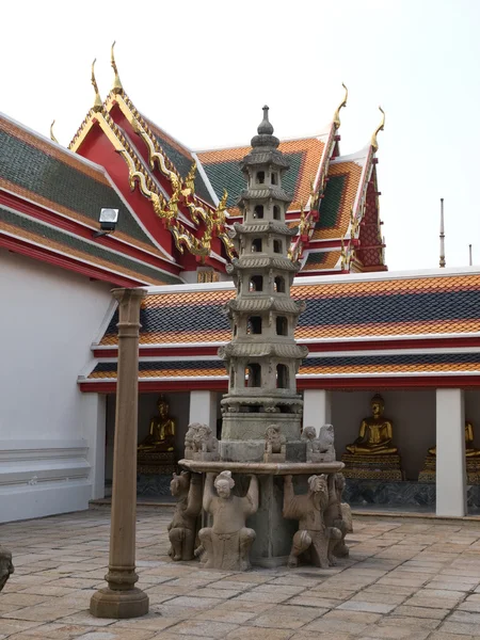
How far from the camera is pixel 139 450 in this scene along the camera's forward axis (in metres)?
16.2

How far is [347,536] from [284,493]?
2.55 m

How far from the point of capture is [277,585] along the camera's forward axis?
7.45 metres

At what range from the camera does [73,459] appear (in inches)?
538

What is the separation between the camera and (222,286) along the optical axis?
48.5ft

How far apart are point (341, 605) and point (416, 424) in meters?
9.26

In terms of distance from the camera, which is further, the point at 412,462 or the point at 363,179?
the point at 363,179

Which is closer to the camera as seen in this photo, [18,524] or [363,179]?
[18,524]

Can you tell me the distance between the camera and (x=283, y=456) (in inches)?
339

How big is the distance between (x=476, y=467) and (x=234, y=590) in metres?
8.18

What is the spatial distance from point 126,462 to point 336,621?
5.99 ft

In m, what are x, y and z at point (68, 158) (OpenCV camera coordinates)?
(-3.17, -2.99, 16.23)

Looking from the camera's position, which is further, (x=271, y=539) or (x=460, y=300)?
(x=460, y=300)

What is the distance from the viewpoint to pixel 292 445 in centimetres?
902

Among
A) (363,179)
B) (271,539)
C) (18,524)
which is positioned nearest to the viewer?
(271,539)

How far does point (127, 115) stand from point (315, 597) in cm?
1318

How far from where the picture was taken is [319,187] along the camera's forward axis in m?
20.1

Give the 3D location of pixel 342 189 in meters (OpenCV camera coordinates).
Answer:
(2.48, -3.14, 21.08)

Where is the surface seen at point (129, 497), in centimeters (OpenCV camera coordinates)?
(-77, 124, 612)

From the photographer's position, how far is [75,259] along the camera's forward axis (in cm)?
1339

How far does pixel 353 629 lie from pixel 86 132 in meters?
14.3

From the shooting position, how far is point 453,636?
18.6 ft

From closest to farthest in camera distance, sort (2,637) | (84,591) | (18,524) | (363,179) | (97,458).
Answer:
1. (2,637)
2. (84,591)
3. (18,524)
4. (97,458)
5. (363,179)
